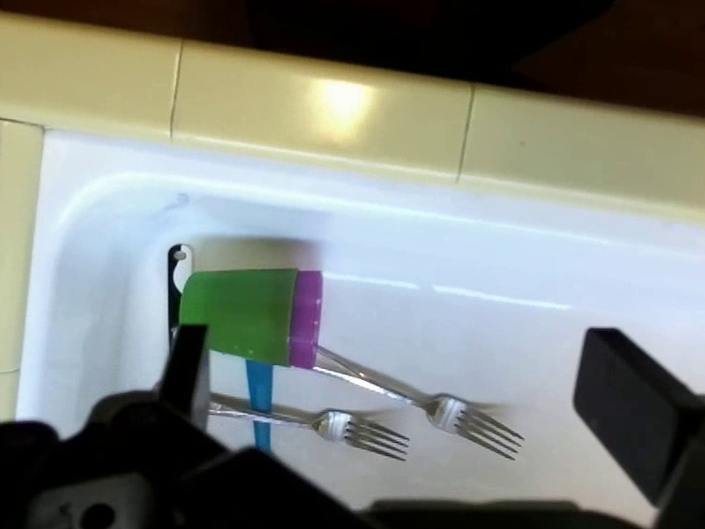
How far is the steel fork at pixel (x=447, y=411) away from the smooth green cup at pixel (x=240, y=315)? Answer: 197 mm
Of the two, the steel fork at pixel (x=447, y=411) and the smooth green cup at pixel (x=240, y=315), which one is farther back? Answer: the steel fork
how far apart the point at (x=652, y=454) and the point at (x=697, y=312) Answer: 502 mm
